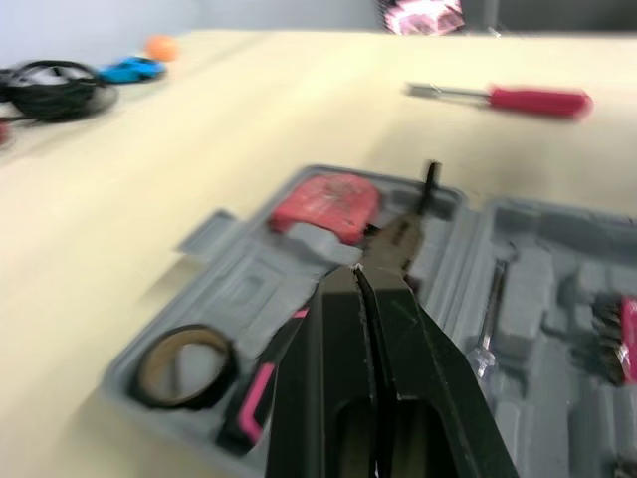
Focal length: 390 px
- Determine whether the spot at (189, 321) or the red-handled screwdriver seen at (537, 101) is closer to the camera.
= spot at (189, 321)
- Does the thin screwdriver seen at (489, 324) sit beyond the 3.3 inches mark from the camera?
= Yes.
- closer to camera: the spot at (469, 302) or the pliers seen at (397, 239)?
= spot at (469, 302)
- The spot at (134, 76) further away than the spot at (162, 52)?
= No.
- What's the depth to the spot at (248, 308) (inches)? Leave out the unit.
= 7.6
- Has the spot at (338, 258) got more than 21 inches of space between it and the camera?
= No.
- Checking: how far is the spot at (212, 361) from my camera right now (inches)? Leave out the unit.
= 6.5
